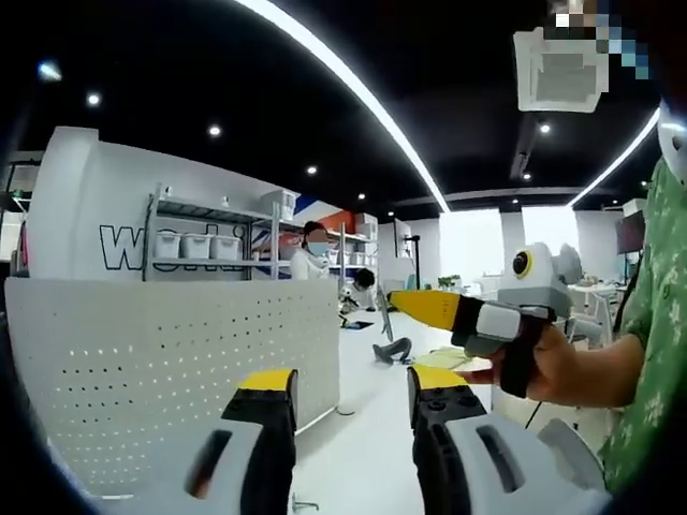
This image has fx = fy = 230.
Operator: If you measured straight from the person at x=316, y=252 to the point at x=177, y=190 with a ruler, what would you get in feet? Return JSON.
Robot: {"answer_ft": 6.4}
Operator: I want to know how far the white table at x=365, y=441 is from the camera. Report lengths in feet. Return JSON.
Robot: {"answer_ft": 1.3}
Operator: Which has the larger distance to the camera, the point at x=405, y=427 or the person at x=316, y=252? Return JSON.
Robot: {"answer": "person at x=316, y=252"}
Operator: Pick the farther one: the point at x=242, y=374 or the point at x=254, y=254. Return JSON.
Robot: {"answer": "point at x=254, y=254"}
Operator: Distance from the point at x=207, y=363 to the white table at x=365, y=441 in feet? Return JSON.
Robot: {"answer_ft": 1.2}
